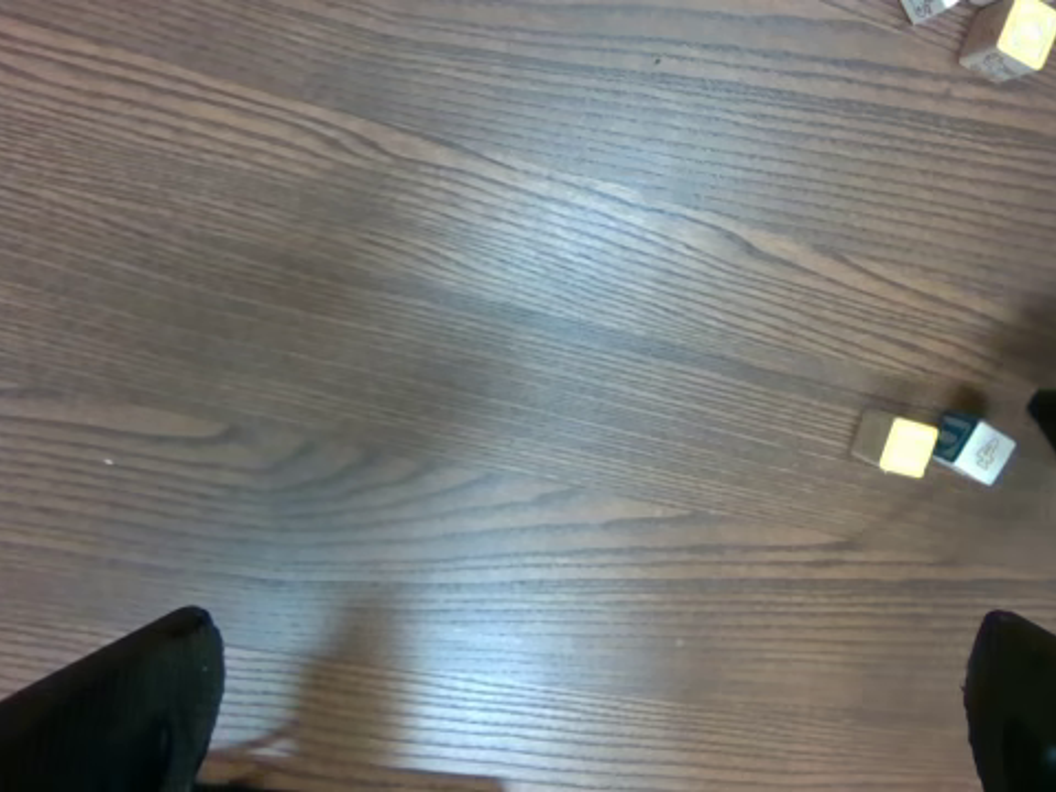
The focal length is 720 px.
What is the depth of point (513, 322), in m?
0.38
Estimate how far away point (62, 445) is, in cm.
34.6
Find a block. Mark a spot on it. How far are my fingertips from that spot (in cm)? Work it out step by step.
Where the fingertips would meet: at (577, 650), depth ~ 9.5 cm
Block: at (973, 449), depth ~ 41.2 cm
Ahead = object depth - fingertip depth = 41.2 - 9.5 = 31.7 cm
Right of the fingertips ~ 22.6 cm
Down from the fingertips ~ -0.3 cm
Distance = sqrt(ahead**2 + right**2 + down**2) = sqrt(31.7**2 + 22.6**2 + (-0.3)**2) = 38.9 cm
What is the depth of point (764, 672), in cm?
44.5
